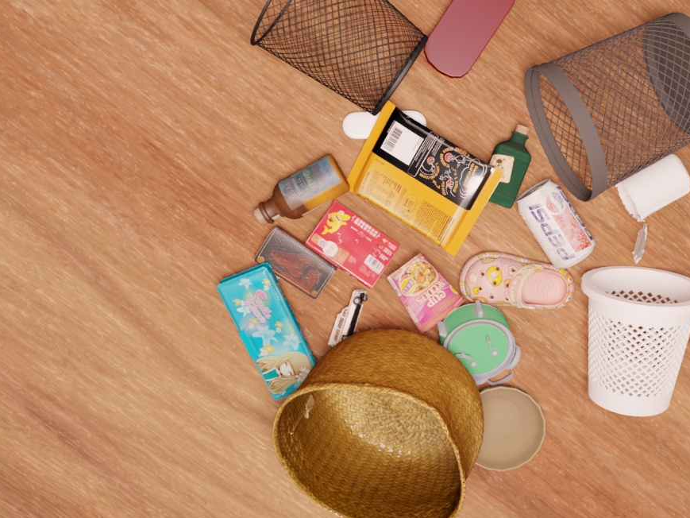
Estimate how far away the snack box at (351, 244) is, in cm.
120.5
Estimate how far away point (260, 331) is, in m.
1.20
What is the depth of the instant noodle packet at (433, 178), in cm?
117.5
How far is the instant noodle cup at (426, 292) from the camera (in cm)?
120.6
